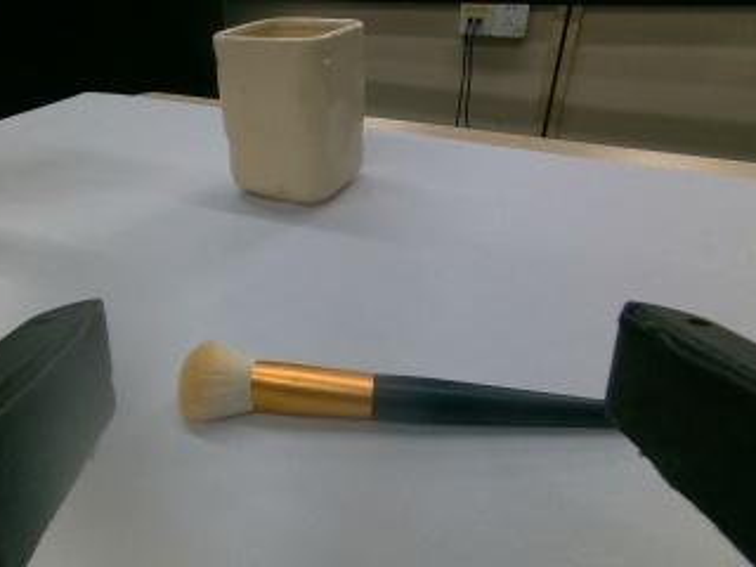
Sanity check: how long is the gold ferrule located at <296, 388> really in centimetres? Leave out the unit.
4.6
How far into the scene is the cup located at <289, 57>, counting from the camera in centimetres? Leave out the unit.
30.0
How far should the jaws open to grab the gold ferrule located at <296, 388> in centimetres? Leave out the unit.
1.8
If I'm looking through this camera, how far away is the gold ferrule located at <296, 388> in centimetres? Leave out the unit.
19.4
